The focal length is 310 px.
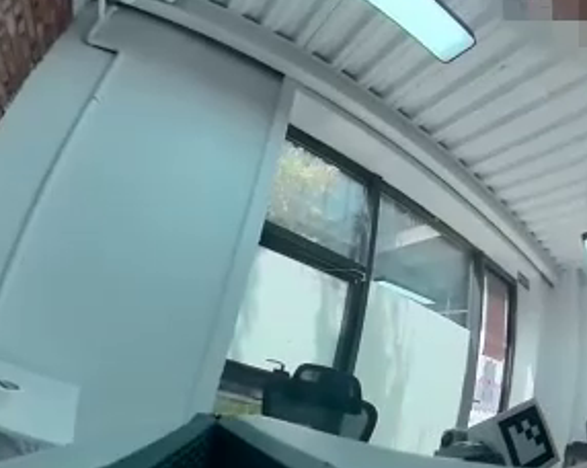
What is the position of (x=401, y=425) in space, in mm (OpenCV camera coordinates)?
(931, 1489, 2259)

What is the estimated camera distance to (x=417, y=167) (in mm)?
2447

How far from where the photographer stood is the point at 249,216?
5.009 feet

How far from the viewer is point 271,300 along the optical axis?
186.8cm

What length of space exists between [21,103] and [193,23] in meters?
1.080

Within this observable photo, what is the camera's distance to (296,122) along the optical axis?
2.213m

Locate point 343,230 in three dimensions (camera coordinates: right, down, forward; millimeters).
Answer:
(365, -24, 2312)

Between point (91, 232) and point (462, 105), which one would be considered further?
point (462, 105)

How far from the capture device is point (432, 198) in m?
2.723

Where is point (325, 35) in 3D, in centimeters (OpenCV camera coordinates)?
(24.9, -124.9, 187.0)

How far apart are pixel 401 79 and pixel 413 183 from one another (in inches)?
33.66

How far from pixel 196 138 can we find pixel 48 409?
4.432ft

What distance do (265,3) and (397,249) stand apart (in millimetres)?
2017

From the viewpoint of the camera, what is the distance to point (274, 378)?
1.687 metres

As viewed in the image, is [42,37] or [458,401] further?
[458,401]

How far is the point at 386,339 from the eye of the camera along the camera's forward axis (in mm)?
2338

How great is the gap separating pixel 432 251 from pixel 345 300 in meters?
1.203

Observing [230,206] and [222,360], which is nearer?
[222,360]

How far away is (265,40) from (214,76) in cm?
42.6

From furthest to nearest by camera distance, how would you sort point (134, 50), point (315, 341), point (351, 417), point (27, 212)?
point (315, 341) > point (134, 50) > point (351, 417) > point (27, 212)

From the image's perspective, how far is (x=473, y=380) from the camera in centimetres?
287.2

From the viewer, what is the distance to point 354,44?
189.3 centimetres

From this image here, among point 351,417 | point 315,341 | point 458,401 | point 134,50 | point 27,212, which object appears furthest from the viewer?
point 458,401
